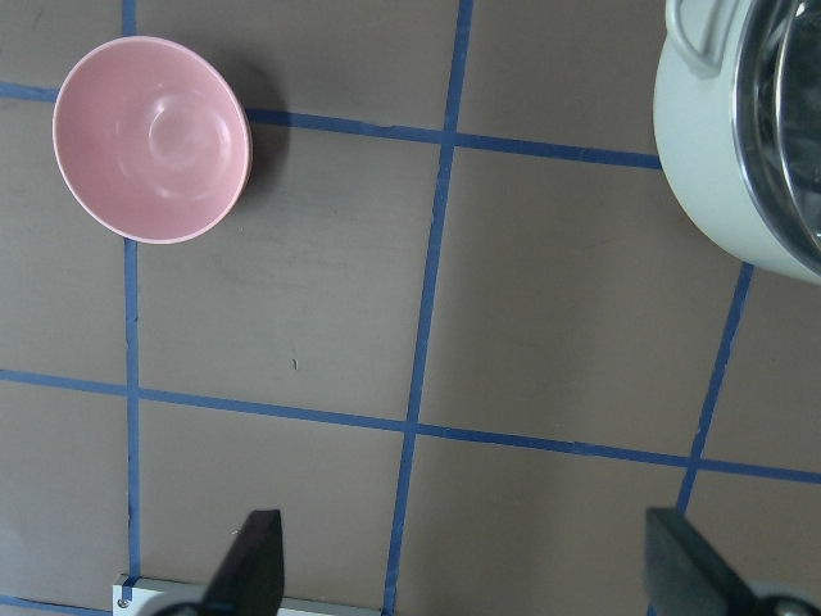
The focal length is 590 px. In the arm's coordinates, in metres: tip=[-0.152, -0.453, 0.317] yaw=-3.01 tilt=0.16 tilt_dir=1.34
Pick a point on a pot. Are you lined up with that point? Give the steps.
Pot: at (736, 103)
Going straight down, the gripper lands at: (452, 280)
Offset right in the image ≈ 0.145 m
Offset up in the image ≈ 0.121 m
Image right, in the arm's axes = (cos(yaw), sin(yaw)) = (cos(-3.01), sin(-3.01)) = (-0.991, -0.131)
Image up, in the arm's axes = (-sin(yaw), cos(yaw)) = (0.131, -0.991)
Move = offset right × image right + offset up × image up = 0.145 × (-0.991, -0.131) + 0.121 × (0.131, -0.991) = (-0.128, -0.139) m
New position = tip + move = (-0.152, -0.453) + (-0.128, -0.139) = (-0.280, -0.592) m
Length of the move = √((-0.128)² + (-0.139)²) = 0.189 m
Lined up (within 0.02 m)? 0.189 ≥ 0.02, so no
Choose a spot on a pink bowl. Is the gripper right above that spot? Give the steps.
Pink bowl: at (152, 135)
Going straight down, the gripper lands at: (452, 280)
Offset right in the image ≈ -0.221 m
Offset up in the image ≈ 0.112 m
Image right, in the arm's axes = (cos(yaw), sin(yaw)) = (cos(-3.01), sin(-3.01)) = (-0.991, -0.131)
Image up, in the arm's axes = (-sin(yaw), cos(yaw)) = (0.131, -0.991)
Move = offset right × image right + offset up × image up = -0.221 × (-0.991, -0.131) + 0.112 × (0.131, -0.991) = (0.234, -0.082) m
New position = tip + move = (-0.152, -0.453) + (0.234, -0.082) = (0.082, -0.535) m
Length of the move = √(0.234² + (-0.082)²) = 0.248 m
Lined up (within 0.02 m)? 0.248 ≥ 0.02, so no
